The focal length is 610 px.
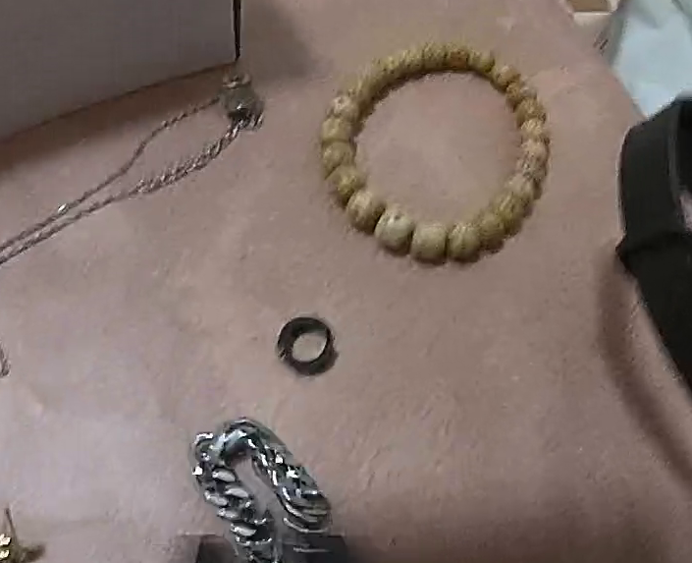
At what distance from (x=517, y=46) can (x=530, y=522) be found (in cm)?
15.9

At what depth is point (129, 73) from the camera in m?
0.165

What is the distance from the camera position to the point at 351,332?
5.71 inches

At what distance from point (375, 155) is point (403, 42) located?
2.08 inches

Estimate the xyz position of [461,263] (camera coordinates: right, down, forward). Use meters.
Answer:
(0.031, -0.005, 0.158)

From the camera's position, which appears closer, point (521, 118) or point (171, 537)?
point (171, 537)

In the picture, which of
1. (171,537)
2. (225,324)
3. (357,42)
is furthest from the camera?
(357,42)

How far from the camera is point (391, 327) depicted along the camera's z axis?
147mm

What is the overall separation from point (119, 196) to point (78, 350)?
45 mm

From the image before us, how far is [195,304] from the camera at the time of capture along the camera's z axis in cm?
14.3

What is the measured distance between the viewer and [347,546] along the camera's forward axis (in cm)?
11.9

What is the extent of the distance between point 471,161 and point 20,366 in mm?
135

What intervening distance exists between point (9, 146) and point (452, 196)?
13.0 centimetres

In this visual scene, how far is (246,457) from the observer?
12.8 centimetres

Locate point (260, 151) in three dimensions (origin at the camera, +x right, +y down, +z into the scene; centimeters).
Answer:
(-2.3, -3.7, 16.5)

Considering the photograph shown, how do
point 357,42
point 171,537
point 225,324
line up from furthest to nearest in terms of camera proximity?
point 357,42 > point 225,324 > point 171,537

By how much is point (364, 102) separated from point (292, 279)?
63 millimetres

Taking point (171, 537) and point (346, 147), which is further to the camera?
point (346, 147)

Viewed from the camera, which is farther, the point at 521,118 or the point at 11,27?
the point at 521,118

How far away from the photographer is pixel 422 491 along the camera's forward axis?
0.428 ft

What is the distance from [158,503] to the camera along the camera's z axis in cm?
12.1

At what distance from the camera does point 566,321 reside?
0.155m

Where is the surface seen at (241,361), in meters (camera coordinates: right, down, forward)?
(-0.024, 0.018, 0.138)
